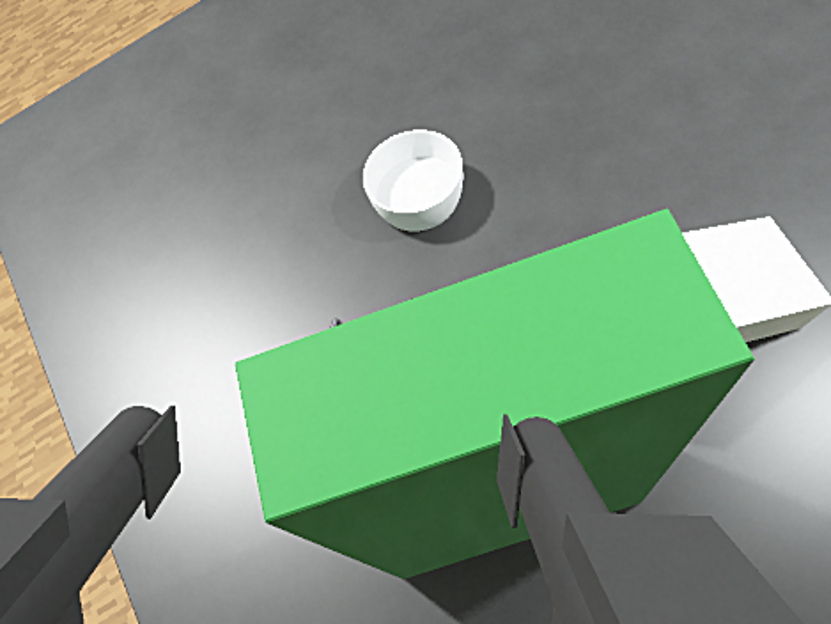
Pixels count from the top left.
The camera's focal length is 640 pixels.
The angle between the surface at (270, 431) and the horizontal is 0°.
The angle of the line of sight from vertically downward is 29°.
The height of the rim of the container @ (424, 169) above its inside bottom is 0.026 m.
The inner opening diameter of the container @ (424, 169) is 0.076 m.
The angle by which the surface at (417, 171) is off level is 0°.
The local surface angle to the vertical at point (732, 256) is 68°.
